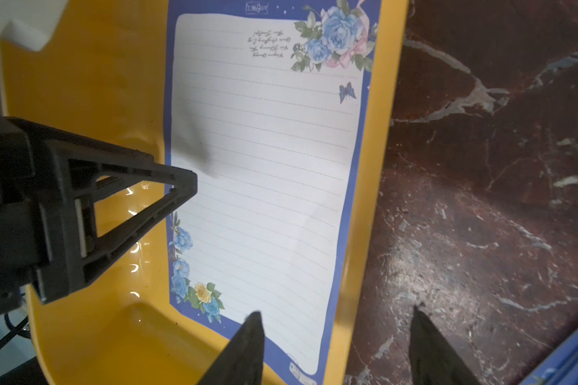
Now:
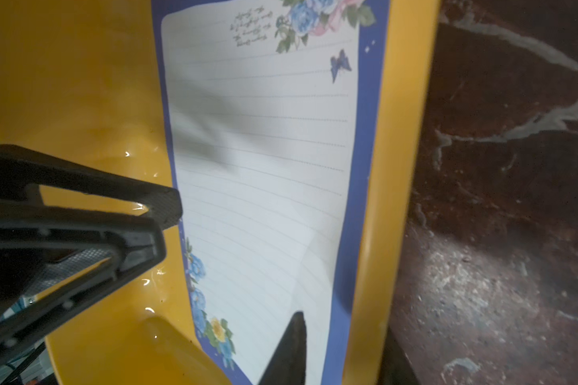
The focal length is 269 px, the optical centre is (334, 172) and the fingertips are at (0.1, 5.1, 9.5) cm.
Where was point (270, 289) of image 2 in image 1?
[269, 251]
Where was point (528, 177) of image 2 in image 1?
[443, 147]
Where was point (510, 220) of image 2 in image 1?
[433, 178]
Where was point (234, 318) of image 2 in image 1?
[223, 280]
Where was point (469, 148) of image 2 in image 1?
[405, 127]
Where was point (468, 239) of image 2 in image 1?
[406, 195]
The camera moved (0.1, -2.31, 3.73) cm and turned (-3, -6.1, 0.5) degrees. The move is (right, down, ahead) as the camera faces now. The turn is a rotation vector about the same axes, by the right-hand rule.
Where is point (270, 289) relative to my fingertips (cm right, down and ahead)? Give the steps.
Match in image 1: (269, 251)
Lens distortion: small
With the camera's turn undone = (269, 251) rotated by (3, 6.1, -0.5) degrees = (300, 235)
Parallax in y = 235 - 289 = -54 px
Pixels from centre = 235 - 172 = 63 px
Depth = (focal length * move down - pixels from centre * move ahead) / parallax = (269 * (-2.31) - 63 * 3.73) / (-54) = (-621.39 - 234.99) / (-54) = -856.38 / (-54) = 15.9 cm
Right of the camera ~ -3.8 cm
Down from the camera ~ 6.5 cm
Offset = (right, down, depth) - fingertips = (-3.8, 6.5, 15.9) - (0.1, 5.1, 9.5) = (-3.9, 1.4, 6.4) cm
Would closing now pinch that exact spot? no
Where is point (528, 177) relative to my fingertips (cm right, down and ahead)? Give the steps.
Match in image 1: (443, 147)
Lens distortion: small
With the camera's turn undone = (443, 147) rotated by (3, 6.1, -0.5) degrees = (479, 130)
Parallax in x = 479 - 528 = -49 px
Pixels from centre = 479 - 334 = 145 px
Depth = (focal length * move right - pixels from centre * move ahead) / parallax = (269 * 0.1 - 145 * 3.73) / (-49) = (26.9 - 540.85) / (-49) = -513.95 / (-49) = 10.5 cm
Right of the camera = (x - centre x) * depth / focal length = (528 - 334) * 10.5 / 269 = 7.6 cm
Down from the camera = (y - centre y) * depth / focal length = (177 - 172) * 10.5 / 269 = 0.2 cm
Offset = (right, down, depth) - fingertips = (7.6, 0.2, 10.5) - (0.1, 5.1, 9.5) = (7.5, -4.9, 1.0) cm
Would closing now pinch that exact spot? no
